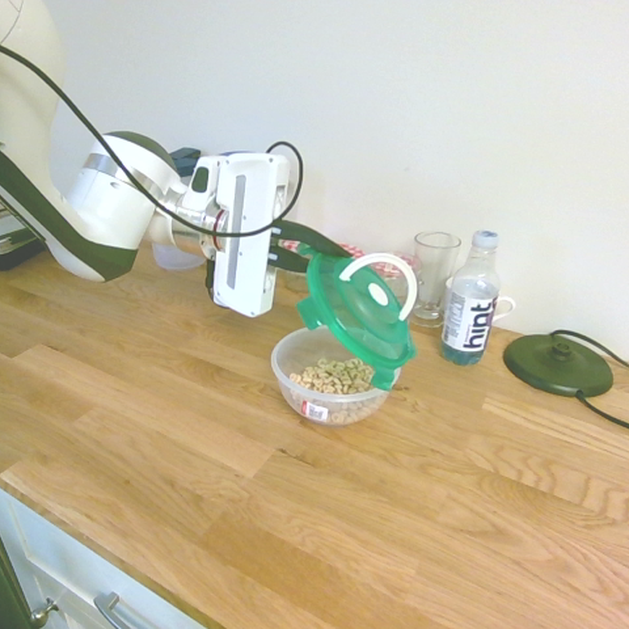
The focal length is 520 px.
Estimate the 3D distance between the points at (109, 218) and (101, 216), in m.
0.008
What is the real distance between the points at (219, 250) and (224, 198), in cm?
6.6
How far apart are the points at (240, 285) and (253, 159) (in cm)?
15.5
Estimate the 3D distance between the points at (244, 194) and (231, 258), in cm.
8.4
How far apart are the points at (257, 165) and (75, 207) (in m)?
0.210
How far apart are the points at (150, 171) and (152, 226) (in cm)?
8.9
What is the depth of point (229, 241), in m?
0.647
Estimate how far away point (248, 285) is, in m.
0.647
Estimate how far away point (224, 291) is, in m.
0.669
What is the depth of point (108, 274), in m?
0.595
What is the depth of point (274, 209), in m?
0.633
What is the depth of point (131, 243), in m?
0.603
